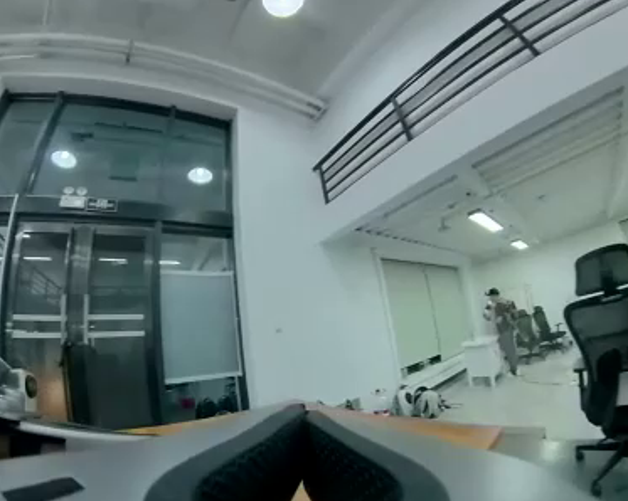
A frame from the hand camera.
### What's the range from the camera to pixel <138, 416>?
1777 mm

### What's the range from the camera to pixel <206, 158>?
3238 mm

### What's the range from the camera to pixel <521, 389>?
2655 mm

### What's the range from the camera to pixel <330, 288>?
3191 mm

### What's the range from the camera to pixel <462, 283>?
5455 mm

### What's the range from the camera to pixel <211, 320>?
2546 mm

